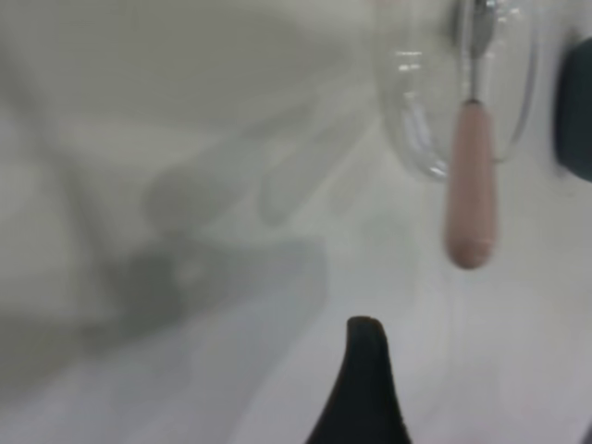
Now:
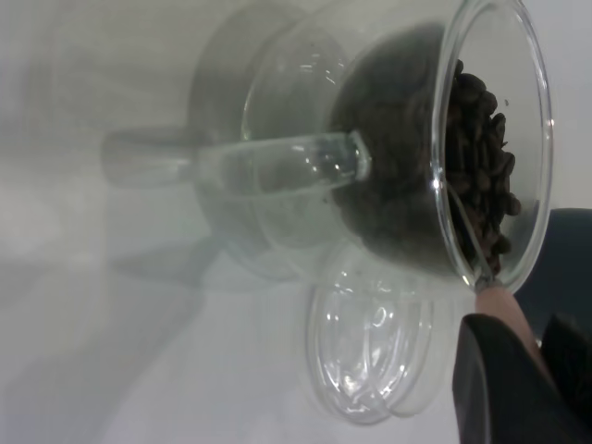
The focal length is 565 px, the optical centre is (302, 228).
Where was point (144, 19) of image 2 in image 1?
out of view
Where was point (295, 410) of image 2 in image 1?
[376, 111]
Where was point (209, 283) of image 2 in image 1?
out of view
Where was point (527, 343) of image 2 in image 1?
on the gripper
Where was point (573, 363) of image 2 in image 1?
on the gripper
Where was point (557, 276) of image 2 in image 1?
out of view
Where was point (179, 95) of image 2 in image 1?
out of view
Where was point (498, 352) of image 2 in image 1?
on the gripper
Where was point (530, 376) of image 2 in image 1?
on the gripper
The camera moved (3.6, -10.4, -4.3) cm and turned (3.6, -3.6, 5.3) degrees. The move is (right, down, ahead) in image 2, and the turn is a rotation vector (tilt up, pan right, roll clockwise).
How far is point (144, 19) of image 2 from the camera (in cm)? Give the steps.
Same point in image 1: out of view, so can't triangulate
Depth by eye: about 17.2 cm
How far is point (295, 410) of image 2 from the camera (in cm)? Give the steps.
Same point in image 1: (376, 111)
Lens distortion: small
Corrected for the turn = (376, 111) rotated by (-3.6, 3.6, -5.3) degrees = (402, 139)
Parallax in y = 139 - 410 = -271 px
Pixels from centre = 139 - 228 = -89 px
Depth = (focal length * move down - pixels from centre * move ahead) / parallax = (565 * (-10.4) - (-89) * (-4.3)) / (-271) = (-5876 - 382.7) / (-271) = -6258.7 / (-271) = 23.1 cm
